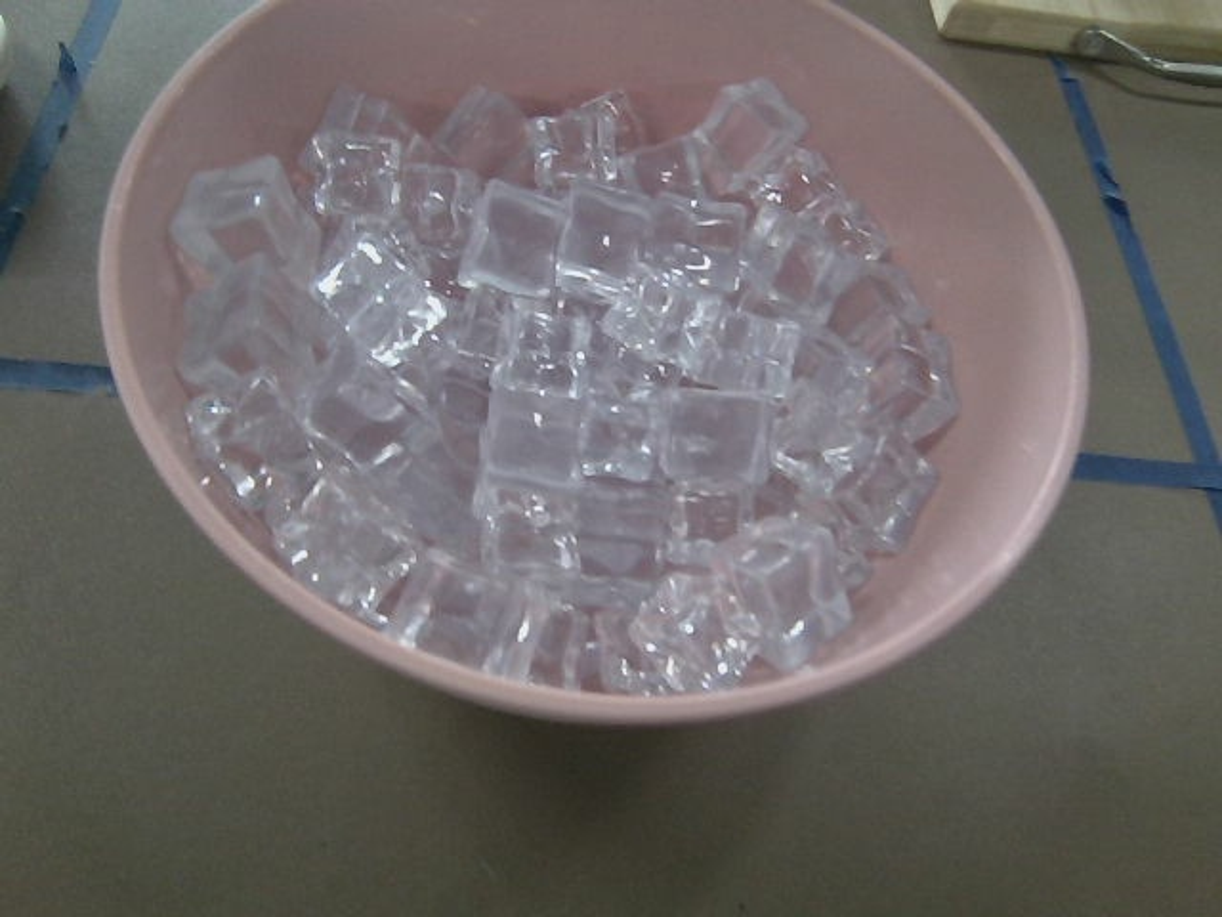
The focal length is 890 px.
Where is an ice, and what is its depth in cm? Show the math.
Location: (239, 211)
Endpoints: (172, 221), (310, 219)
Size in pixels = sqrt((310 - 172)^2 + (221 - 219)^2) = 138 px
Physical size ≈ 2.8 cm
Distance from the camera = focal length * physical size / size in pixels = 890 * 2.8 / 138 = 18.1 cm
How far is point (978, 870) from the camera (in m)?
0.227
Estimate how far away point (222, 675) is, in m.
0.225
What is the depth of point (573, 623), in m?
0.179
